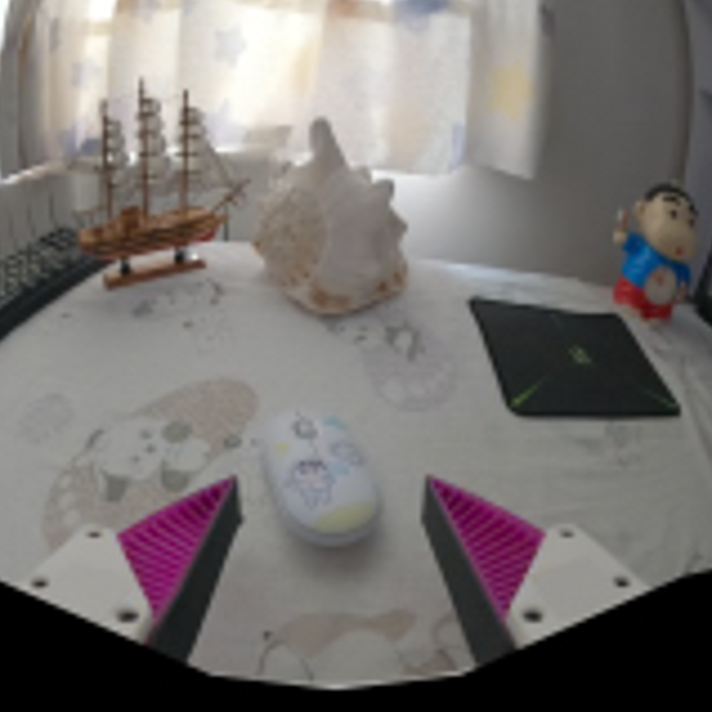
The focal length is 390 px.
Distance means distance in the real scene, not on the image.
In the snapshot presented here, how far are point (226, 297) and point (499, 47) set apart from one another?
65.5 cm

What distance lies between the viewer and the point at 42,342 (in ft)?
0.967

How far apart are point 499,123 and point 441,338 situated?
48.9 cm

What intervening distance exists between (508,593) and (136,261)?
1.696 feet

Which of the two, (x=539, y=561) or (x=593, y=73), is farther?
(x=593, y=73)

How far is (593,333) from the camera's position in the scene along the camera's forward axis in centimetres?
43.6

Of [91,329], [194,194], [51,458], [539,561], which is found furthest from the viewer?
[194,194]

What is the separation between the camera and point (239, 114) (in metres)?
0.599

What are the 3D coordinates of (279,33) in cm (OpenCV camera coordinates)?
(-13.0, -57.9, 51.5)

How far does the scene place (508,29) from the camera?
1.546ft

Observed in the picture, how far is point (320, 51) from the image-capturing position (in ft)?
1.586

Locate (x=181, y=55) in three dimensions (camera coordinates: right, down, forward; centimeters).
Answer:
(-28.9, -50.2, 46.1)

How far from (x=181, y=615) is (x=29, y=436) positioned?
9.49 inches

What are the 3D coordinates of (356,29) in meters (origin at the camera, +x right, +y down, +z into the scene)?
(0.008, -0.516, 0.458)

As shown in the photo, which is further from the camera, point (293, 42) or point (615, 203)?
point (615, 203)

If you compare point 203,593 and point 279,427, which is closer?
point 203,593

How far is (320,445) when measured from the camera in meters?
0.235

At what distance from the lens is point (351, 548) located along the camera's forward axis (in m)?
0.205

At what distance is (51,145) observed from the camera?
0.516 metres

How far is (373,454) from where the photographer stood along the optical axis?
0.265m

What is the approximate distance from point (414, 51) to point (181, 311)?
510 mm

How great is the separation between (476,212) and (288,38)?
51.9 cm

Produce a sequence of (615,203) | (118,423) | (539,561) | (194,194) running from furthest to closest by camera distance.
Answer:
(615,203), (194,194), (118,423), (539,561)
